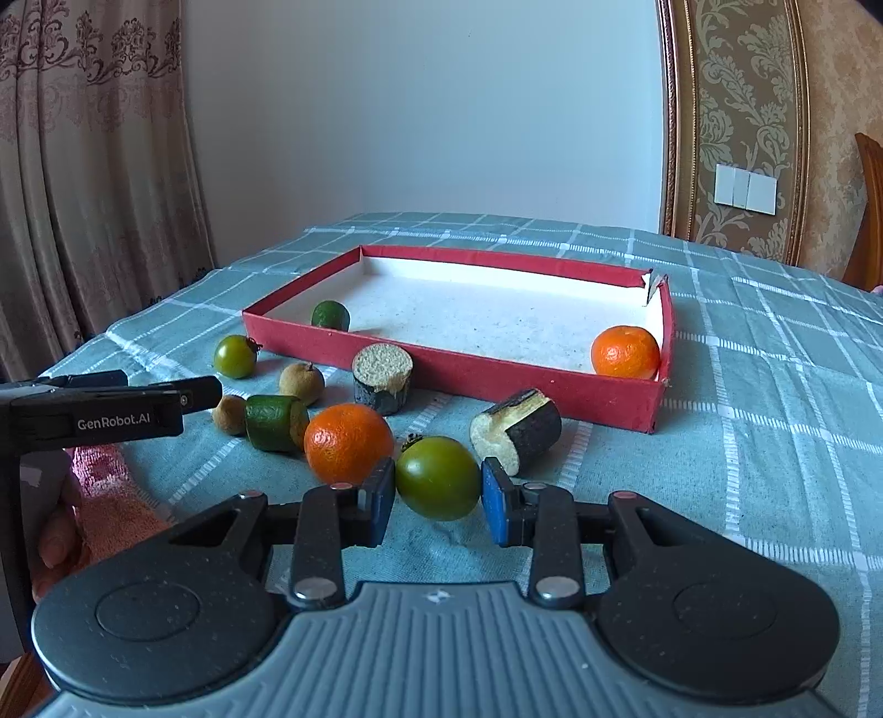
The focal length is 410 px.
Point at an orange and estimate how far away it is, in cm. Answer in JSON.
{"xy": [347, 437], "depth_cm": 18.4}
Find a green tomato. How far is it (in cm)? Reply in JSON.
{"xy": [436, 472], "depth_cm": 12.8}
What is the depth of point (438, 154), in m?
0.87
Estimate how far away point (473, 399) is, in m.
0.25
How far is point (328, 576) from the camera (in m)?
0.06
